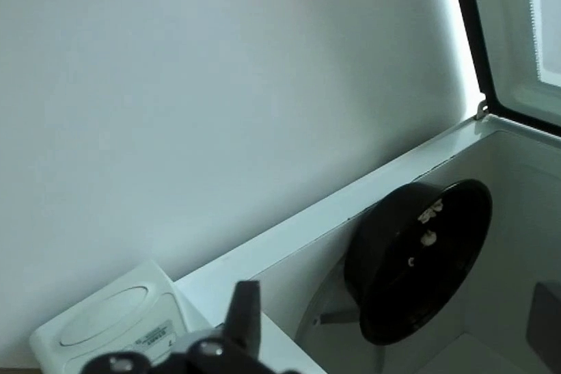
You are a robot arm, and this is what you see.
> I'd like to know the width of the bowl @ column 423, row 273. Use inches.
Looks like 6 in.
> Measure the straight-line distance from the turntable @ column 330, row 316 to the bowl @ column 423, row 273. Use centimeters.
Around 12 cm.
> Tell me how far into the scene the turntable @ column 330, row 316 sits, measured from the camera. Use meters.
Roughly 0.52 m.
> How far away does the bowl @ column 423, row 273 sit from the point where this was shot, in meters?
Its depth is about 0.55 m.
